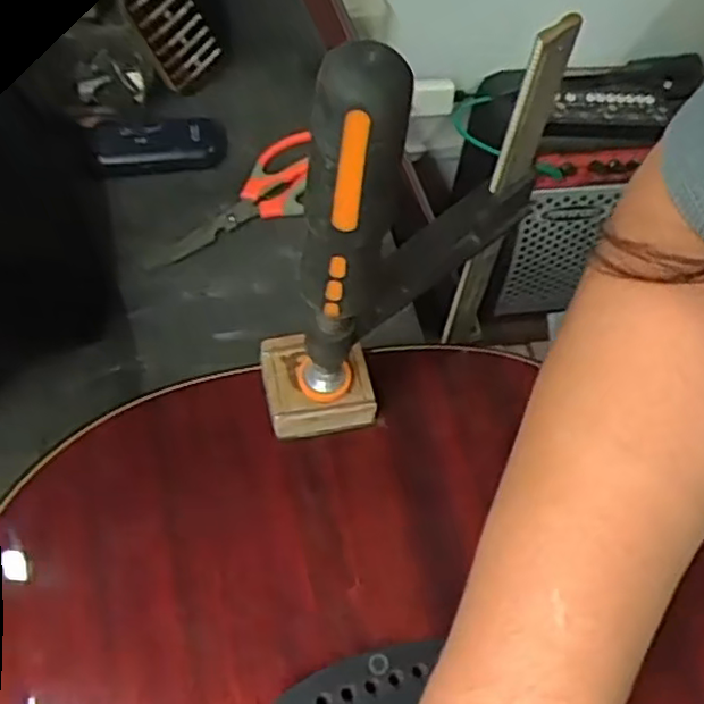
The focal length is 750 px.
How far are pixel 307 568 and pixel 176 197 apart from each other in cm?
37.4

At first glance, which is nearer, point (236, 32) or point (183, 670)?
point (183, 670)

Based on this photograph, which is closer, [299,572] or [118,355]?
[299,572]

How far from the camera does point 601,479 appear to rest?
0.267 metres

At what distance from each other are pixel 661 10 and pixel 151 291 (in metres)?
0.712

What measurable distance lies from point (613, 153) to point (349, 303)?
67.2cm

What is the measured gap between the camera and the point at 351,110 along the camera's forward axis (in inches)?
8.97

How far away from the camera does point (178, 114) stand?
677 millimetres

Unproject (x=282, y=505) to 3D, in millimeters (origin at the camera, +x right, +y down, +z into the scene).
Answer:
(-35, 78, 383)

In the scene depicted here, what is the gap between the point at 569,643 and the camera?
244 mm

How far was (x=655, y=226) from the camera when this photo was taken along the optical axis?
281 mm

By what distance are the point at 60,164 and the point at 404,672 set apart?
492 mm

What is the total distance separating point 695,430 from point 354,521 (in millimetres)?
174

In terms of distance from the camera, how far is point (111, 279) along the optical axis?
577 millimetres

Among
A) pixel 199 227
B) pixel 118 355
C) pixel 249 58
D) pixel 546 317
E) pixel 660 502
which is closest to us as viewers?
pixel 660 502

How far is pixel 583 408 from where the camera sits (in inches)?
11.06

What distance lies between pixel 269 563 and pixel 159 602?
2.11 inches

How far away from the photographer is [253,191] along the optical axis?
0.640 meters

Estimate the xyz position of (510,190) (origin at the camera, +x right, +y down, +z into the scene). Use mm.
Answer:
(86, -88, 409)

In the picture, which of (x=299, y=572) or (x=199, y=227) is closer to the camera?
(x=299, y=572)

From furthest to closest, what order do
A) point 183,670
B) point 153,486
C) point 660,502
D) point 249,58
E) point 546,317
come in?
point 546,317 → point 249,58 → point 153,486 → point 183,670 → point 660,502

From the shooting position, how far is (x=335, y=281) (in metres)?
0.303

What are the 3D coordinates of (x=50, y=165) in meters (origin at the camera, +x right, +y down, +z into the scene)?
(-0.247, -0.153, 0.619)
